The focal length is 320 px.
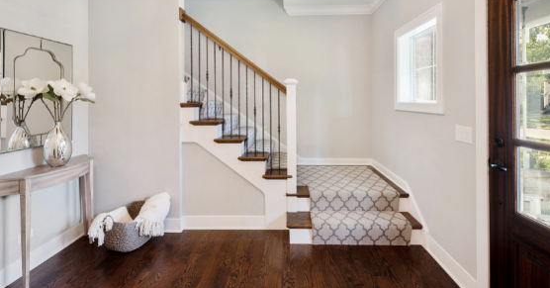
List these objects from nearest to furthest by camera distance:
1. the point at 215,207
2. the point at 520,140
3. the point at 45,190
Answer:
the point at 520,140 < the point at 45,190 < the point at 215,207

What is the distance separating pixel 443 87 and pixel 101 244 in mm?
3069

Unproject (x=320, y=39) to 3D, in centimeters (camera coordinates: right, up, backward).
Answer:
(64, 149, -460)

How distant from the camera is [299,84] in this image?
468 cm

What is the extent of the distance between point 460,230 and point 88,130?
342 cm

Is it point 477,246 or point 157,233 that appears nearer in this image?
point 477,246

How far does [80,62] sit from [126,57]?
0.41 m

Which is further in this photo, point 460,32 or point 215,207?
point 215,207

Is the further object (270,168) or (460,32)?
(270,168)

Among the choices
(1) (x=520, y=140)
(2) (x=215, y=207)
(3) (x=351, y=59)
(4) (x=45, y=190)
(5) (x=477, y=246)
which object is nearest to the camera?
(1) (x=520, y=140)

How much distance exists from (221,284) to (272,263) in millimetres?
471

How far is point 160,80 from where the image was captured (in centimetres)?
321

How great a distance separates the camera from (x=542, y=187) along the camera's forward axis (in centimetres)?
160

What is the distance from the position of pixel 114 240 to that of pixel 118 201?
0.66 m

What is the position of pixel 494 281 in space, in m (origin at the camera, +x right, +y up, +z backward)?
(1.31, -0.82, -1.91)

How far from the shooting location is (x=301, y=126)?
15.5 ft

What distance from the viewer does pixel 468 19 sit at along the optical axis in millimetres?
2120

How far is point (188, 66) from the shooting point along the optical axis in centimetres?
471

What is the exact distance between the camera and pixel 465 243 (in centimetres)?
220

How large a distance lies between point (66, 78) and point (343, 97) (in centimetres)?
334

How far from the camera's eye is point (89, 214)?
10.1ft

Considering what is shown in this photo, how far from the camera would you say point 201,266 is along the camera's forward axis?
2.57m

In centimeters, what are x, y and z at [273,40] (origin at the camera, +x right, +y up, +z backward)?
(-2, 149, -463)
